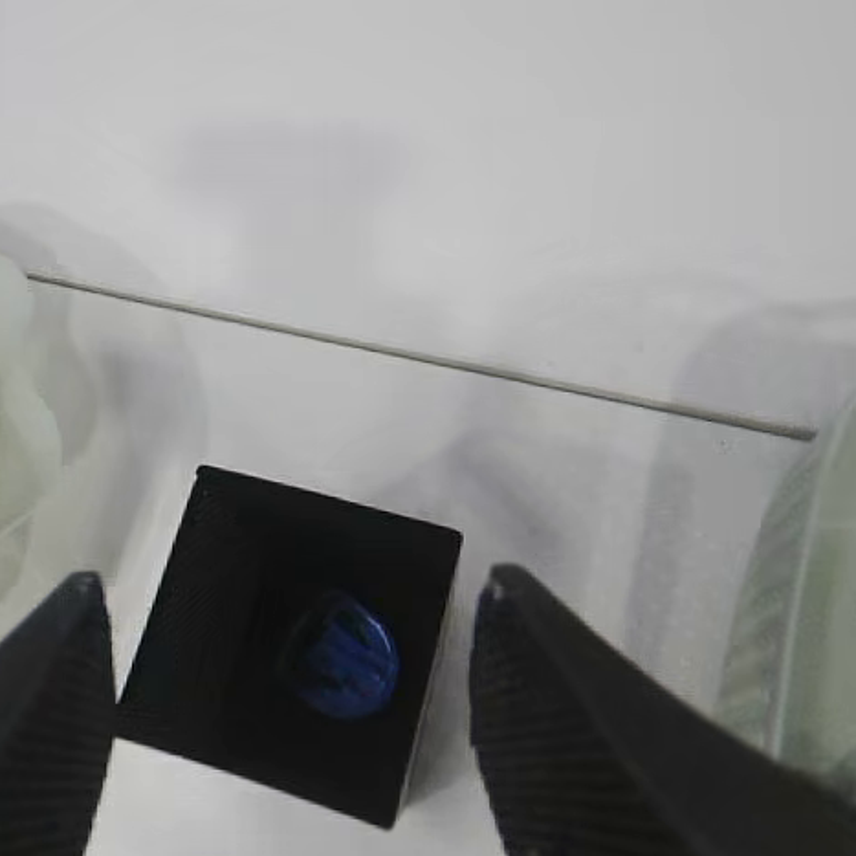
<question>To centre the pale green plate at [19, 395] in the next shot, should the wrist yaw left or right?</question>
<answer>Left</answer>
<question>Where would the pale green plate at [19, 395] land, bottom or top, once the image is given a quarter-turn counterclockwise?</question>
<answer>Bottom</answer>
